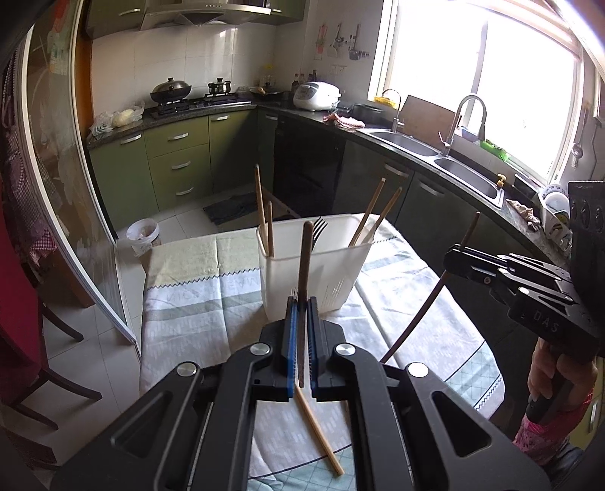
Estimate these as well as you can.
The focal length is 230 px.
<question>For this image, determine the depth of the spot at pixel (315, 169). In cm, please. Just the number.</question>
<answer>133.2</answer>
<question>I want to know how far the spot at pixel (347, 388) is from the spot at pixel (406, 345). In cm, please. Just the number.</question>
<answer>34.0</answer>
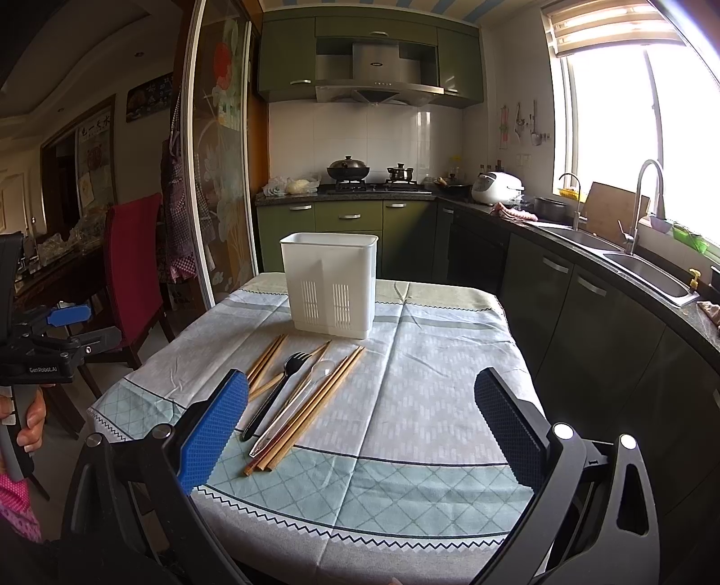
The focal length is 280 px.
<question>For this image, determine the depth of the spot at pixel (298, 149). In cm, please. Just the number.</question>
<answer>204.8</answer>
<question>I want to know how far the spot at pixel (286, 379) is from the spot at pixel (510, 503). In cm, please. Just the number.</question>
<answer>31.1</answer>
